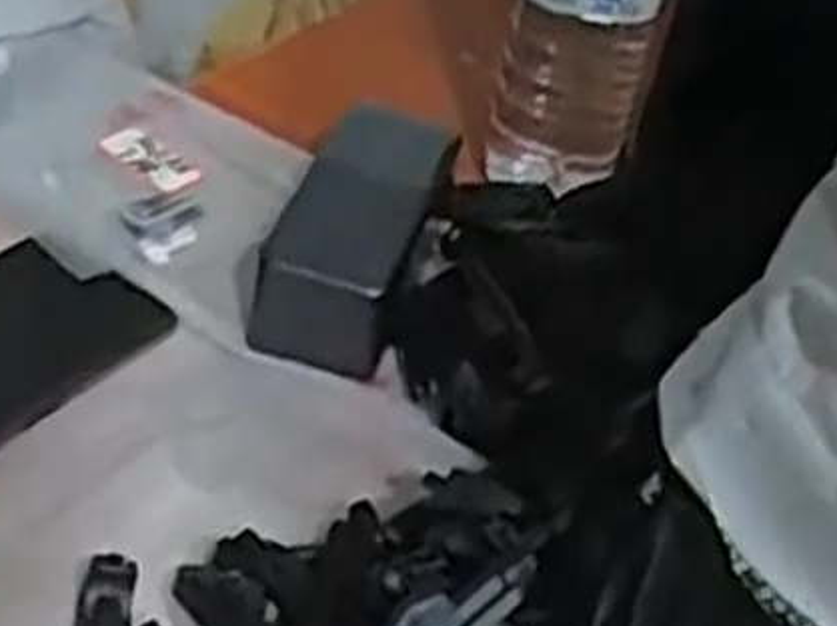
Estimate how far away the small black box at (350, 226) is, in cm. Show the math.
Edge pixels: (393, 111), (297, 362)
Physical size ≈ 11.2 cm
Size in pixels = √((393 - 297)² + (362 - 111)²) = 269 px
Focal length ≈ 1530 px
Distance from the camera = focal length · physical size / size in pixels = 1530 · 11.2 / 269 = 63.7 cm
